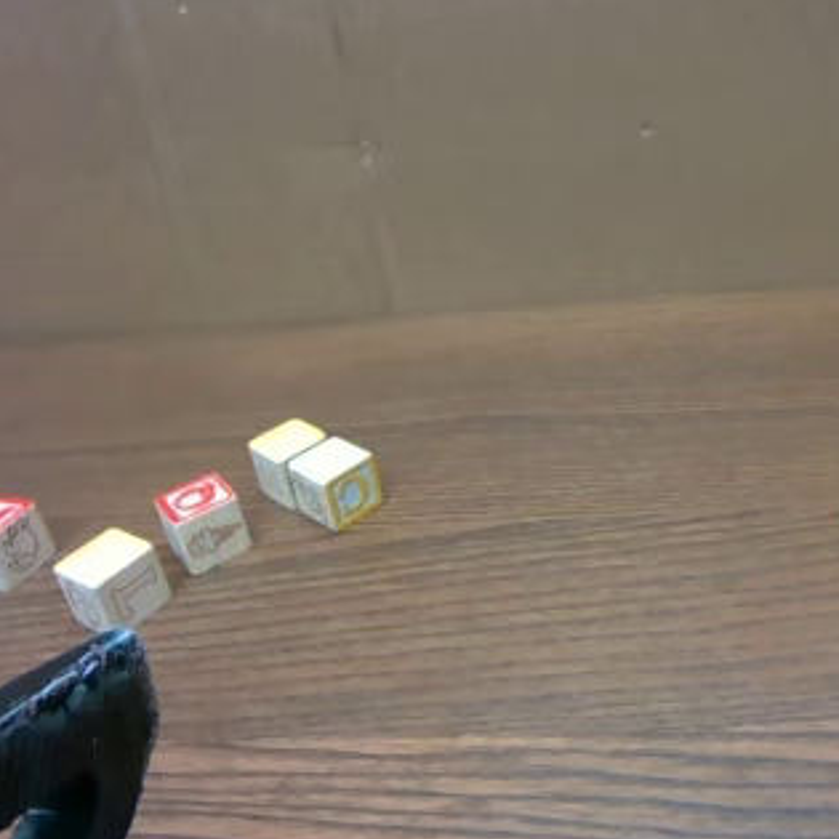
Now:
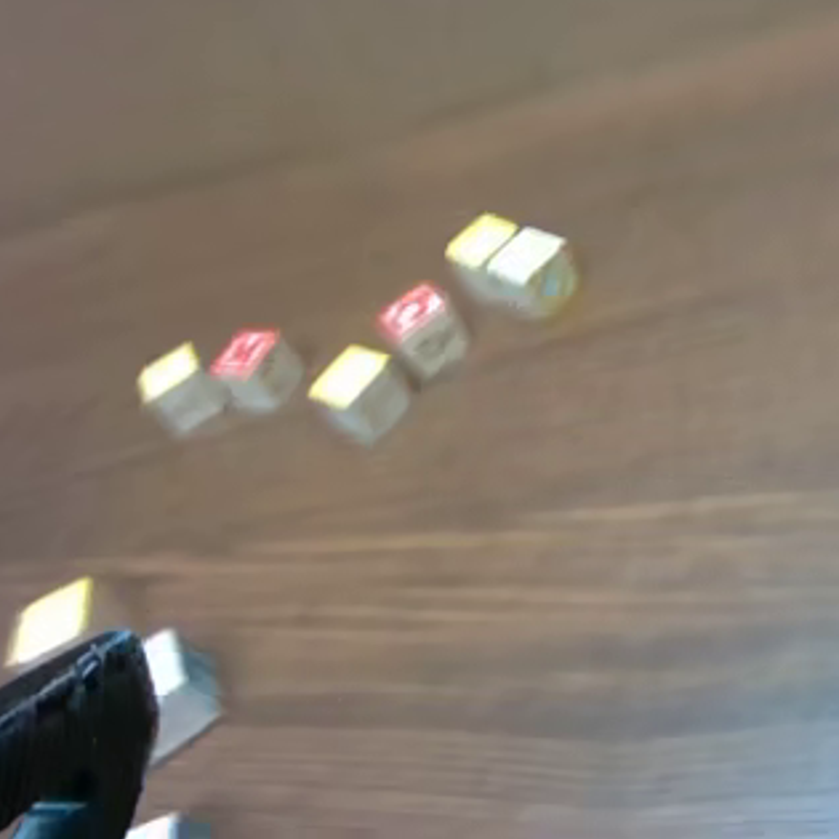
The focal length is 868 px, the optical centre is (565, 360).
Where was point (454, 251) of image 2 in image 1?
[254, 449]
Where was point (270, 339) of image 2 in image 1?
[19, 511]
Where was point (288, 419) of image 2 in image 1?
[20, 601]
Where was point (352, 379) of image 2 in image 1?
[102, 566]
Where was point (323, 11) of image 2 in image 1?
[179, 201]
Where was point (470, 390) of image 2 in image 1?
[239, 592]
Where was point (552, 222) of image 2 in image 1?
[362, 435]
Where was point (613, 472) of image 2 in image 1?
[378, 698]
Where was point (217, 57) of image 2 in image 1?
[54, 221]
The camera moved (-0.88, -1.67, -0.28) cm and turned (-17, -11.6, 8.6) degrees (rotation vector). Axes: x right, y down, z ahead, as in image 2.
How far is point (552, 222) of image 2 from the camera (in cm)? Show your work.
In image 1: (362, 435)
Lens distortion: small
Corrected for the turn = (362, 435) rotated by (17, 11.6, -8.6) degrees = (534, 192)
Shift in y = 192 - 222 = -30 px
Pixels from centre = 192 - 360 = -168 px
Depth = (focal length · move down - pixels from centre · move ahead) / shift = (868 · (-1.67) - (-168) · (-0.28)) / (-30) = (-1449.56 - 47.04) / (-30) = -1496.6 / (-30) = 49.9 cm
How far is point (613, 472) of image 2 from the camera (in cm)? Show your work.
In image 1: (378, 698)
Lens distortion: small
Corrected for the turn = (378, 698) rotated by (17, 11.6, -8.6) degrees = (593, 431)
Shift in y = 431 - 472 = -41 px
Pixels from centre = 431 - 360 = 71 px
Depth = (focal length · move down - pixels from centre · move ahead) / shift = (868 · (-1.67) - 71 · (-0.28)) / (-41) = (-1449.56 - (-19.88)) / (-41) = -1429.68 / (-41) = 34.9 cm
